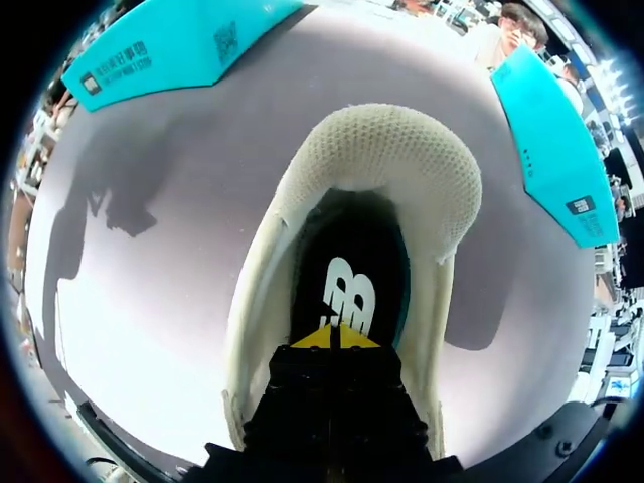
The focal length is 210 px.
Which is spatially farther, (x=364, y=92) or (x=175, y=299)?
(x=364, y=92)

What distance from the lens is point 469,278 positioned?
166 mm

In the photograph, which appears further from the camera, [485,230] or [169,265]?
[485,230]

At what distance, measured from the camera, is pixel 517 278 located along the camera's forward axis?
17.9 cm

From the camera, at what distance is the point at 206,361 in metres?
0.122

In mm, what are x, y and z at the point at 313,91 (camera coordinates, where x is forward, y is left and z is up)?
(164, 22, 152)

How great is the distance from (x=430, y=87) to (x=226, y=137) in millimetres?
246

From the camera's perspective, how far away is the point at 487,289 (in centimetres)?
16.9

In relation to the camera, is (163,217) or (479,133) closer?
(163,217)

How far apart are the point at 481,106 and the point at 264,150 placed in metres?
0.317

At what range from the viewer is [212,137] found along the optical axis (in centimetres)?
14.4

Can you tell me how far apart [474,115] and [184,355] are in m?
0.416

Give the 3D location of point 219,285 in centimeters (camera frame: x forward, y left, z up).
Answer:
(13.2, 8.2, -2.7)

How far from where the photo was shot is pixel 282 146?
6.00 inches

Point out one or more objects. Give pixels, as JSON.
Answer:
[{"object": "insole", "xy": [347, 264]}]

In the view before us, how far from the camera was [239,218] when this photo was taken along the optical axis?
141mm

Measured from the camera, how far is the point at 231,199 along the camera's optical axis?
0.463 feet

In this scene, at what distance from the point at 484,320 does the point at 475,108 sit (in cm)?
28.2
